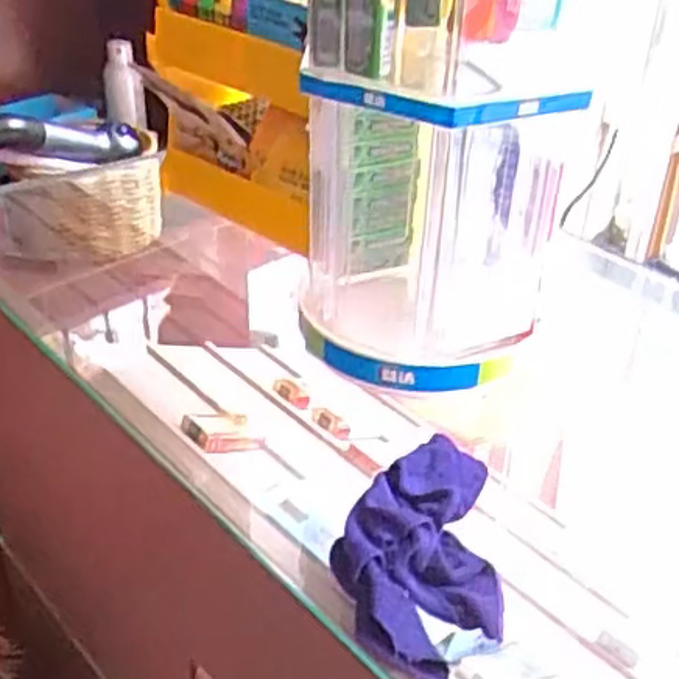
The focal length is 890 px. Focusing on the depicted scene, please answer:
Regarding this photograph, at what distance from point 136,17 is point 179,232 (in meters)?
0.309

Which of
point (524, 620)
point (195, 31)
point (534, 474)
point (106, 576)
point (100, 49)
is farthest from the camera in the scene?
point (100, 49)

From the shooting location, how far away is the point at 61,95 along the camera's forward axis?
140.2 centimetres

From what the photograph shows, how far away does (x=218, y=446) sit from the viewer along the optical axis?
3.271ft

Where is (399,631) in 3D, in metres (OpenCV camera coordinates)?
(0.034, 0.166, 0.494)

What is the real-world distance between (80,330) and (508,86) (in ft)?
6.109

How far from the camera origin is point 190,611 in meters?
1.228

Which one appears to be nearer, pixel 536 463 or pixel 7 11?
pixel 536 463

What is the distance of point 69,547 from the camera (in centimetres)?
125.1

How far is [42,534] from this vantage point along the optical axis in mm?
1262

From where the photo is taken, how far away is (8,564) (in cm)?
121.9

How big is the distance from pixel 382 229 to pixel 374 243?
0.051ft

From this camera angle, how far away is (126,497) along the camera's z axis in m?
1.249

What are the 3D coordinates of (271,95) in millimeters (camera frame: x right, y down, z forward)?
(-65, -237, 893)

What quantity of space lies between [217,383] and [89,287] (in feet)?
0.872

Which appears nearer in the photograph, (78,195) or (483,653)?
(483,653)

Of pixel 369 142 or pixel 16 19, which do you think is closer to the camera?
pixel 369 142

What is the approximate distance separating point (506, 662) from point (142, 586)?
65.7cm

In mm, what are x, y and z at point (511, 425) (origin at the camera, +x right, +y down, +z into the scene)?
(222, 112, 1131)

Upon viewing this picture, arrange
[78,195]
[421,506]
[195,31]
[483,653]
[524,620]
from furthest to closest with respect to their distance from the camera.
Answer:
[78,195] > [195,31] > [524,620] > [483,653] > [421,506]

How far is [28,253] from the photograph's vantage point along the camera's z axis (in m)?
1.385

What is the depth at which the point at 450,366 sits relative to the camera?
677 mm

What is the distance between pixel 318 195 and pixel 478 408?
0.470 metres
